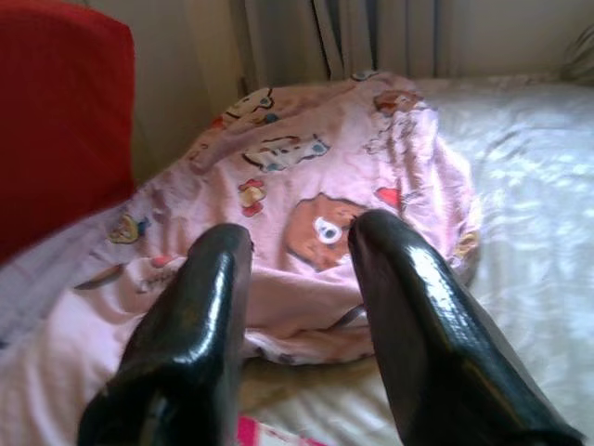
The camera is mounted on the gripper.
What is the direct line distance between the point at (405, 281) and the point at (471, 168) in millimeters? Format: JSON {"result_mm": 782}
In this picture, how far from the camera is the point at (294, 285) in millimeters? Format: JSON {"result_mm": 447}
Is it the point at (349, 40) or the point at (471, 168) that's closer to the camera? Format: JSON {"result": "point at (471, 168)"}
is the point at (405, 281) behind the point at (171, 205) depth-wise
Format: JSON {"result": false}
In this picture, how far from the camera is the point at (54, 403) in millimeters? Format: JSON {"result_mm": 369}
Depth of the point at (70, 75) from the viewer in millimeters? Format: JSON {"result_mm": 575}
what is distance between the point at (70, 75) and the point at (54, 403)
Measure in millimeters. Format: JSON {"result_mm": 464}
